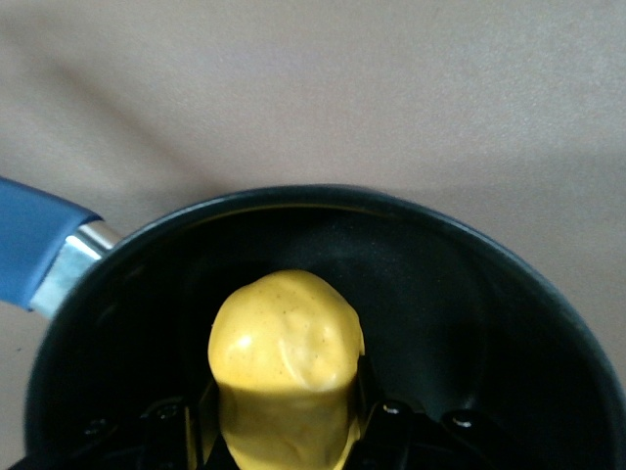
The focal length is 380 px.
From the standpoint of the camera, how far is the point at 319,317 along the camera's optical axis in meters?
0.13

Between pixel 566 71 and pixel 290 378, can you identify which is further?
pixel 566 71

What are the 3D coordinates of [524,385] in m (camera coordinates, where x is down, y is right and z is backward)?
(0.057, 0.080, -0.143)

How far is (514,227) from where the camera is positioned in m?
0.16

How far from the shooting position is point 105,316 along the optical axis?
126mm

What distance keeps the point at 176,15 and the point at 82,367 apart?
14.3 centimetres

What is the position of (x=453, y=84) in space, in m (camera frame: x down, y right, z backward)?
(-0.062, 0.057, -0.155)

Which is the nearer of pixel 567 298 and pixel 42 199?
pixel 42 199

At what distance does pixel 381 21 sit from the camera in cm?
15.3

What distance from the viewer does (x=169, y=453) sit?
89mm

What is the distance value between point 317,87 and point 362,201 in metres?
0.09

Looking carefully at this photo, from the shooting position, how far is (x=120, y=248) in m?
0.10

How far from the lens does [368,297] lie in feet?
0.58

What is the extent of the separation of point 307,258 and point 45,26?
0.511ft

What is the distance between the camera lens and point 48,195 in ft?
0.36

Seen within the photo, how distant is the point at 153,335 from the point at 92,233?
67mm
